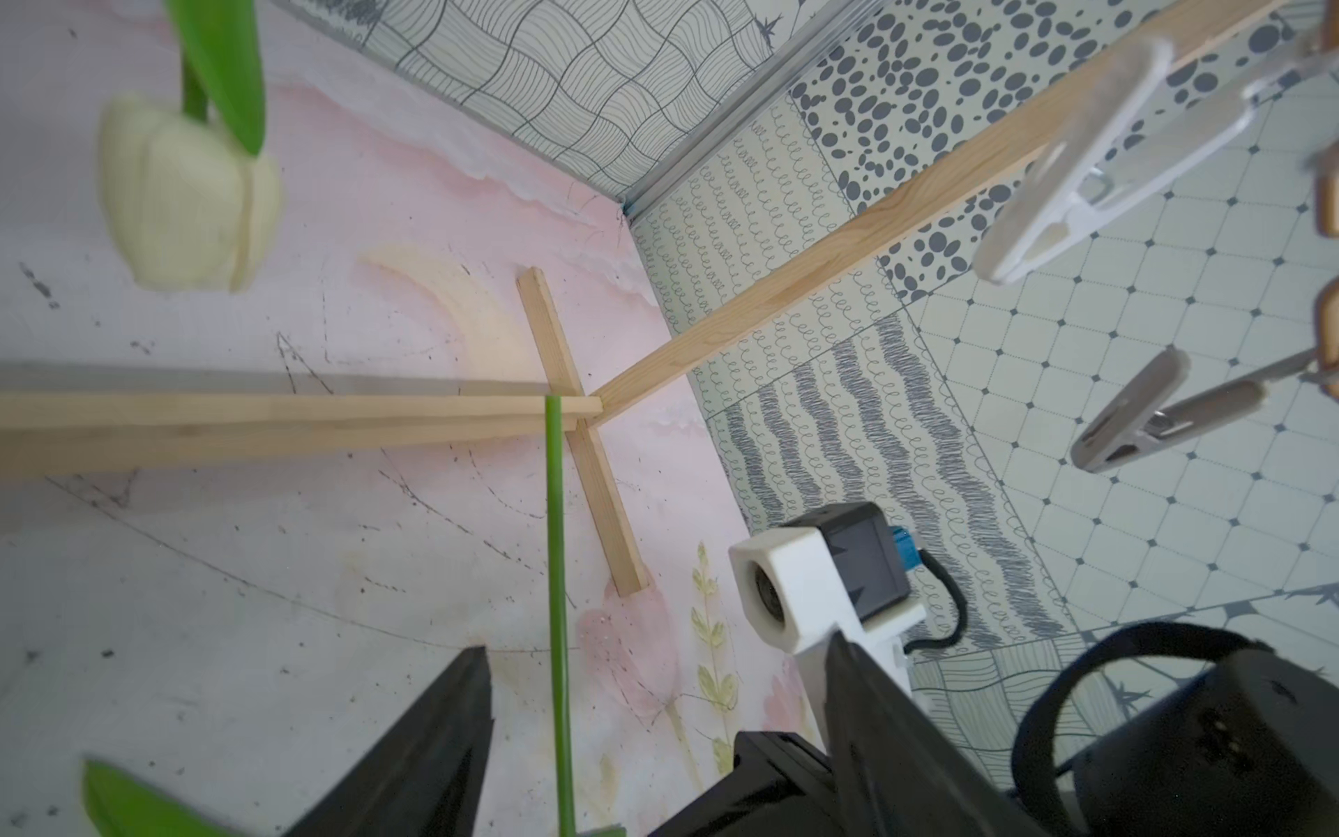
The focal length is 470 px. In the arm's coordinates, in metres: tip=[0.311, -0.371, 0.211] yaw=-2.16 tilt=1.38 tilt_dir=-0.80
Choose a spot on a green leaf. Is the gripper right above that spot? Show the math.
Green leaf: at (127, 809)
Going straight down, the gripper lands at: (301, 804)
Offset right in the image ≈ -0.051 m
Offset up in the image ≈ -0.008 m
Image right, in the arm's axes = (cos(yaw), sin(yaw)) = (cos(-2.16), sin(-2.16)) = (-0.556, -0.831)
Image up, in the arm's axes = (-sin(yaw), cos(yaw)) = (0.831, -0.556)
Move = offset right × image right + offset up × image up = -0.051 × (-0.556, -0.831) + (-0.008) × (0.831, -0.556) = (0.022, 0.047) m
Goal = tip + move = (0.311, -0.371) + (0.022, 0.047) = (0.333, -0.324) m
Distance to move = √(0.022² + 0.047²) = 0.052 m
Lined up (within 0.02 m)? 0.052 ≥ 0.02, so no
